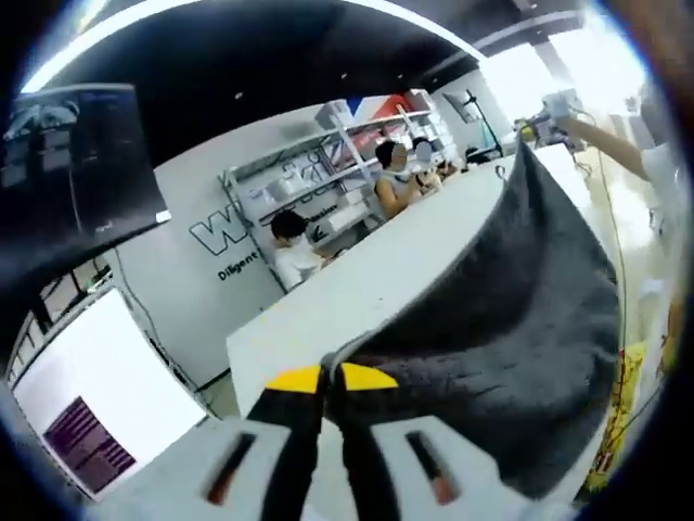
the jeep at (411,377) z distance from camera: Can't see any jeep.
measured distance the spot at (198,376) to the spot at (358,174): 3.86 meters.
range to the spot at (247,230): 2.84 meters.
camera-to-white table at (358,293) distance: 0.74 meters.
